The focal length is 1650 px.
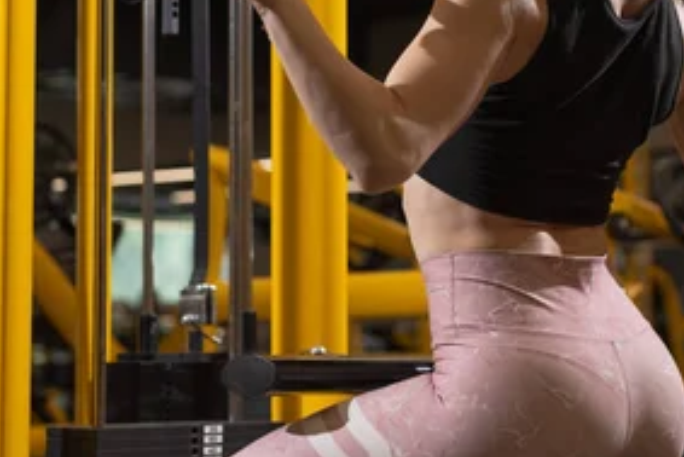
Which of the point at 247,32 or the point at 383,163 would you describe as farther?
the point at 247,32

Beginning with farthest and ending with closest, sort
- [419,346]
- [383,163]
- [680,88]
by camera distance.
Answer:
[419,346], [680,88], [383,163]

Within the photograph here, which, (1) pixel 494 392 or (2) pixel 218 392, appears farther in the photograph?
(2) pixel 218 392

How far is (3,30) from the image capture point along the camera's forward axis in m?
2.43

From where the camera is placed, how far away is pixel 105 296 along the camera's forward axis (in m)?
2.48

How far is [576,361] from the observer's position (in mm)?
1673

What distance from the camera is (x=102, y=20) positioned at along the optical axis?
2.47 metres

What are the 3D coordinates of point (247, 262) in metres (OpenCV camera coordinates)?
(-0.15, 0.05, 2.64)

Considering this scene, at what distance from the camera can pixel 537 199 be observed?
1.72 m

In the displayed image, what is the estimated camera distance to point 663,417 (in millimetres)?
1739

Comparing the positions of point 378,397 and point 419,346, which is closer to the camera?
point 378,397

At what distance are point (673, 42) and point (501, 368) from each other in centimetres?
45

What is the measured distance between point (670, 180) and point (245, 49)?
4.15m

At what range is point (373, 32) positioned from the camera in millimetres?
9024

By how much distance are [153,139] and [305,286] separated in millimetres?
354

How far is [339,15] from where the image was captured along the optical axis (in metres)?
2.72

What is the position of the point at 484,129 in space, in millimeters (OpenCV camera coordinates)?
(149, -103, 1716)

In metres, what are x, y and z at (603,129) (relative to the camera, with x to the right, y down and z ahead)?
(0.28, -0.11, 1.75)

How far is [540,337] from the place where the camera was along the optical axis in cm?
167

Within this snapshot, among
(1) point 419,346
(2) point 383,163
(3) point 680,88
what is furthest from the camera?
(1) point 419,346

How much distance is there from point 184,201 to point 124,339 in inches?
57.2

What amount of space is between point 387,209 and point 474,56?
6936mm

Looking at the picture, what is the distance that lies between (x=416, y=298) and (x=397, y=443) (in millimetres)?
2374
